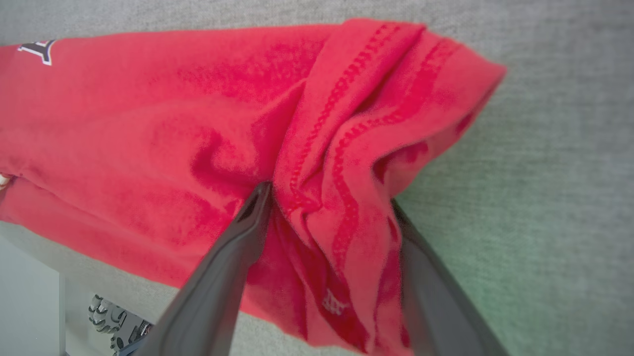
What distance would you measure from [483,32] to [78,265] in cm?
30.9

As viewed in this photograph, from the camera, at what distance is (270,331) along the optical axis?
0.12m

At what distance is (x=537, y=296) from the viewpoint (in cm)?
7.3

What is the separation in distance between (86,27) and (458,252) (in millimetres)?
244

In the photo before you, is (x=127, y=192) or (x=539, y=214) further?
(x=127, y=192)

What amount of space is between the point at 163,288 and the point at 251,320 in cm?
7.1

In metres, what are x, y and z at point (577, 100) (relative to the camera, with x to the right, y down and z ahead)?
(0.073, -0.021, 0.063)

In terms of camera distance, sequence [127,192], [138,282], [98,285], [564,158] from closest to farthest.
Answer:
[564,158], [127,192], [138,282], [98,285]

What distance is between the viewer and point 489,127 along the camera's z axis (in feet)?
0.24

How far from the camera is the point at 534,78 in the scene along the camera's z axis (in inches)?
2.63

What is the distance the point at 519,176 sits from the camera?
2.83 inches

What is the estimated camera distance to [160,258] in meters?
0.15

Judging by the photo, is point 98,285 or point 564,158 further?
point 98,285

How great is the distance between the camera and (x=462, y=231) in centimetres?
8.2

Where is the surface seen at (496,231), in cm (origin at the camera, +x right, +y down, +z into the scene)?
(5.8, 1.8, 7.7)

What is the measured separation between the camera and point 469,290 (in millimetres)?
82

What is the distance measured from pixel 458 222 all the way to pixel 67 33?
264 mm
